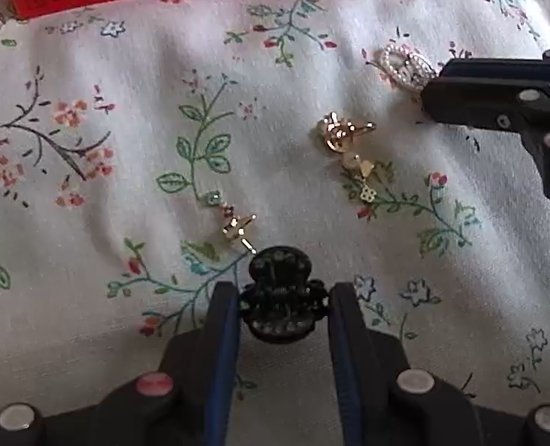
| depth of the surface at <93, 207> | 13.4cm |
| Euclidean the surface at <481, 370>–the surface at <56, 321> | 13.1cm |
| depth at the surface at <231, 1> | 16.9cm |
